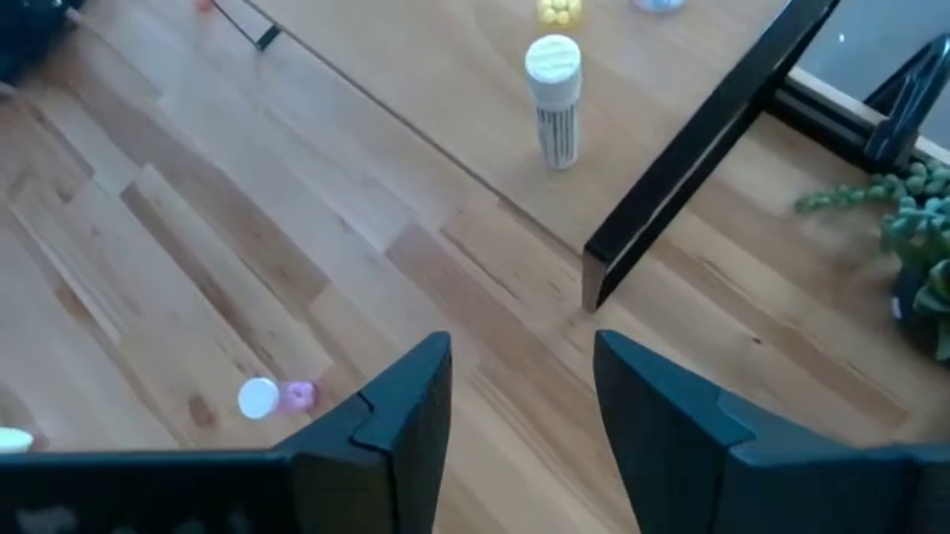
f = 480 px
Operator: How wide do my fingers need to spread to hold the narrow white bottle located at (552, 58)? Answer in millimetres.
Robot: 15
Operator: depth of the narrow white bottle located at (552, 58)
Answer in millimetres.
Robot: 159
